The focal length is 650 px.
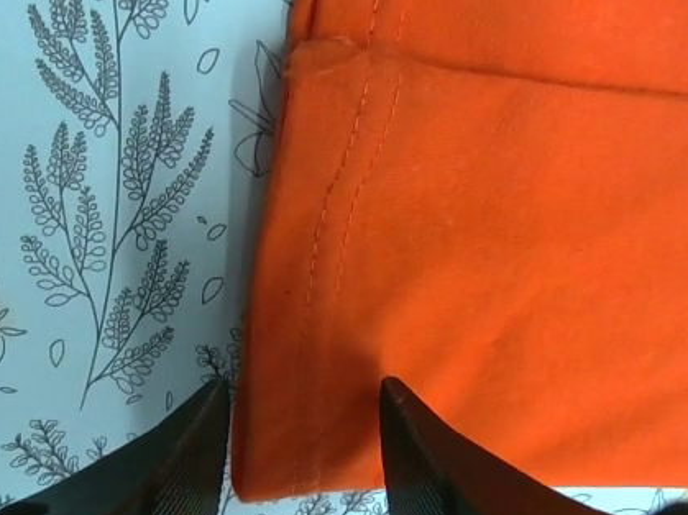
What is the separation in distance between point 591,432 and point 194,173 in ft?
0.40

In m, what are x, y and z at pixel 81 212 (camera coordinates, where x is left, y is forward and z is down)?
(0.054, 0.131, -0.009)

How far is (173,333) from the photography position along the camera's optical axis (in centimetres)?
14.3

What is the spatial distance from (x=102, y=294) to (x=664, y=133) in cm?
13.0

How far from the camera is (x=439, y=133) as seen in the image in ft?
0.46

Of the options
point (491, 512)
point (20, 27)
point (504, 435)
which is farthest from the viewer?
point (504, 435)

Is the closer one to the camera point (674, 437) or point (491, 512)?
point (491, 512)

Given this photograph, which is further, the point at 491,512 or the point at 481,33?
the point at 481,33

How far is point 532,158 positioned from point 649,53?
33 mm

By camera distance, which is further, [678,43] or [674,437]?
[674,437]

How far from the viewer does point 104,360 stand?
14.1cm

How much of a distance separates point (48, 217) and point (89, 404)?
0.04 metres

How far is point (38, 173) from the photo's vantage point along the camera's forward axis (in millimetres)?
127

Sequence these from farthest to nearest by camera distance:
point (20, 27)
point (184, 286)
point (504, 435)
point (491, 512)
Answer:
1. point (504, 435)
2. point (184, 286)
3. point (20, 27)
4. point (491, 512)

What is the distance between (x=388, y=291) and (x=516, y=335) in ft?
0.12

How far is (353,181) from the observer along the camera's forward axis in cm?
13.8

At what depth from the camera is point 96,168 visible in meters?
0.13

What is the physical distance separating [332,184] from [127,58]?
47 millimetres

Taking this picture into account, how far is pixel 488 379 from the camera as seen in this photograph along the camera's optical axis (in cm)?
15.9

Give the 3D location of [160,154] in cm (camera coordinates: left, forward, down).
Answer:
(3.8, 13.1, -2.1)

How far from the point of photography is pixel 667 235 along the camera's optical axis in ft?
0.52

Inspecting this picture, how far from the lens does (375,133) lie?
137mm

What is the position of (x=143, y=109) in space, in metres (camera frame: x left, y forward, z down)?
(0.040, 0.128, -0.029)
